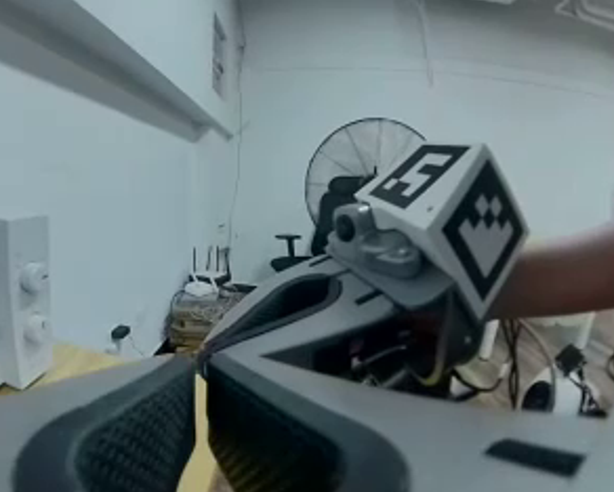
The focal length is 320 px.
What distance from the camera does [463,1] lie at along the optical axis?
2.801 meters

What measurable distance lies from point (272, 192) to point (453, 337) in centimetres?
286.0

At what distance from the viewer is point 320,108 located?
286.4 cm

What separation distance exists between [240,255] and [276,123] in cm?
130.9

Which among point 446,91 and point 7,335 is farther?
point 446,91

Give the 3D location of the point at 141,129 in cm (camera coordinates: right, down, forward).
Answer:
(-73.4, -53.2, 124.2)

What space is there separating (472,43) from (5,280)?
12.922 feet

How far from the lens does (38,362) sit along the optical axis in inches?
13.54

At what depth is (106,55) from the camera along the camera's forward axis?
809 millimetres

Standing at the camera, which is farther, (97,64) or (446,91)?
(446,91)

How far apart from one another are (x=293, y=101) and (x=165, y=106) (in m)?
1.619

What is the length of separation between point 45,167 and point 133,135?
57.7 centimetres

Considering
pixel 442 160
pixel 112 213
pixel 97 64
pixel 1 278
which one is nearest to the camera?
pixel 442 160

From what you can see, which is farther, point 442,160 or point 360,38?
point 360,38

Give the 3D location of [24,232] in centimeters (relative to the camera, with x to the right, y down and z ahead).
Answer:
(-34.2, -0.4, 29.0)

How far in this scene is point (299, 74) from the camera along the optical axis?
2.789m

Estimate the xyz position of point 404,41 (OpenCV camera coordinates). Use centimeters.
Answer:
(107.2, -191.9, 282.5)

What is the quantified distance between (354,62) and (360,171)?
57.90 inches

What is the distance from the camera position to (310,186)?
2170 millimetres

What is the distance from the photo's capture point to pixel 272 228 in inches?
118.26

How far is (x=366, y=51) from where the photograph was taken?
281.0cm

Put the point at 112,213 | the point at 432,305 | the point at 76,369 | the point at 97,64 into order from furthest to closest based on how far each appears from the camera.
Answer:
the point at 112,213 → the point at 97,64 → the point at 76,369 → the point at 432,305

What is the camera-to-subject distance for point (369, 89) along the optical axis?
2878 mm
